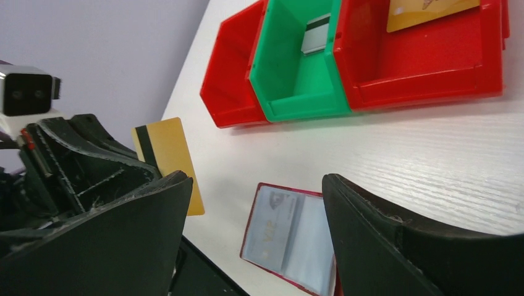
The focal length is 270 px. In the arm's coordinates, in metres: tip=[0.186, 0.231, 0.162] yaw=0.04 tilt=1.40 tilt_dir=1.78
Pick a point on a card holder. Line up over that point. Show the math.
Card holder: at (288, 245)
Where the gripper would land: (373, 220)
Error right in the picture ~ -0.099 m
Error up in the picture ~ -0.016 m
Picture right, in the arm's axes = (cos(yaw), sin(yaw)) = (cos(0.04), sin(0.04)) = (0.999, 0.040)
Picture up, in the arm's axes = (-sin(yaw), cos(yaw)) = (-0.040, 0.999)
Move = error right * picture right + error up * picture up = -0.099 * (0.999, 0.040) + (-0.016) * (-0.040, 0.999) = (-0.098, -0.020) m
Goal = tip + move = (0.186, 0.231) + (-0.098, -0.020) = (0.088, 0.211) m
Distance to move = sqrt((-0.098)**2 + (-0.020)**2) = 0.100 m
Lined up already (within 0.02 m)? 0.100 >= 0.02, so no
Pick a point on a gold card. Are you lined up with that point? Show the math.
Gold card: at (411, 12)
Where the gripper would land: (373, 220)
Error right in the picture ~ 0.086 m
Error up in the picture ~ 0.208 m
Picture right, in the arm's axes = (cos(yaw), sin(yaw)) = (cos(0.04), sin(0.04)) = (0.999, 0.040)
Picture up, in the arm's axes = (-sin(yaw), cos(yaw)) = (-0.040, 0.999)
Move = error right * picture right + error up * picture up = 0.086 * (0.999, 0.040) + 0.208 * (-0.040, 0.999) = (0.078, 0.211) m
Goal = tip + move = (0.186, 0.231) + (0.078, 0.211) = (0.264, 0.442) m
Distance to move = sqrt(0.078**2 + 0.211**2) = 0.225 m
Lined up (within 0.02 m)? 0.225 >= 0.02, so no
